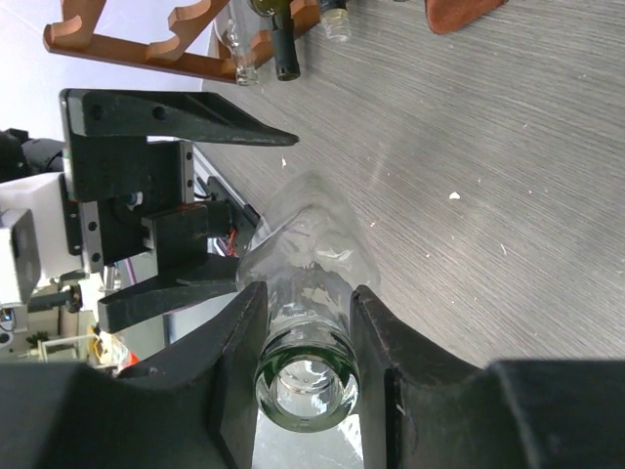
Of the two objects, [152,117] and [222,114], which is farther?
[222,114]

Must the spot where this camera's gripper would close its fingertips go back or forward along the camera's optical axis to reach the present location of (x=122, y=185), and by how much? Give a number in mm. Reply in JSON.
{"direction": "forward", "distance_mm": 105}

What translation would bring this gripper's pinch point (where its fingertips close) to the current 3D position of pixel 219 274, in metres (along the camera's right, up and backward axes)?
(-0.062, -0.007, -0.142)

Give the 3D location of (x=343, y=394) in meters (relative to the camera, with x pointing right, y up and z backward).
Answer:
(0.009, -0.045, -0.118)

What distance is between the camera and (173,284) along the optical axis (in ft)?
0.903

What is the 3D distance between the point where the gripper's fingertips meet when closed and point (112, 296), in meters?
0.160

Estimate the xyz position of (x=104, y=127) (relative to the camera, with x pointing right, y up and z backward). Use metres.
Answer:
(-0.109, 0.056, -0.222)

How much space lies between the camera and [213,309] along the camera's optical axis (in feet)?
2.664

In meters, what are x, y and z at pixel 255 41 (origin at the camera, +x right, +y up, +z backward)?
(-0.078, 0.265, -0.582)

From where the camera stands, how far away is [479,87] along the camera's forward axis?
13.92 inches

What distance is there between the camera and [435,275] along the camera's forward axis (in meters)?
0.402

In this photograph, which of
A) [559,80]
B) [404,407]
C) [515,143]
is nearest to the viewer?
[404,407]

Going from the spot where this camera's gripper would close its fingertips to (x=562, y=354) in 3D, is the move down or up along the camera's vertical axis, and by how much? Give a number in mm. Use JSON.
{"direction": "down", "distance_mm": 70}

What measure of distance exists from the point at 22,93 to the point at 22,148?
577mm

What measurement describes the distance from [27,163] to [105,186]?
8.2cm

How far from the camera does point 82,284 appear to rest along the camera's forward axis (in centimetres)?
157.1

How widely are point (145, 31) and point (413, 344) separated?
2.827 ft

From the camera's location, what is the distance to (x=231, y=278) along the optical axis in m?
0.285

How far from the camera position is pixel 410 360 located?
0.259 feet

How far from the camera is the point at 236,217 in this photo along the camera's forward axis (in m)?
0.698

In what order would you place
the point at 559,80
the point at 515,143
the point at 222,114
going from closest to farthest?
the point at 222,114 → the point at 559,80 → the point at 515,143

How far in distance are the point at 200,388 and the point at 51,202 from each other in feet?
0.703

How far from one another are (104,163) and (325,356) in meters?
0.189

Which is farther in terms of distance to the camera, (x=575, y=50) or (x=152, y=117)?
(x=575, y=50)

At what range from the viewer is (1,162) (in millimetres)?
263

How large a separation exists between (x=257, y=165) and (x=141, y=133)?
423 mm

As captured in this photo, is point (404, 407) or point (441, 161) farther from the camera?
point (441, 161)
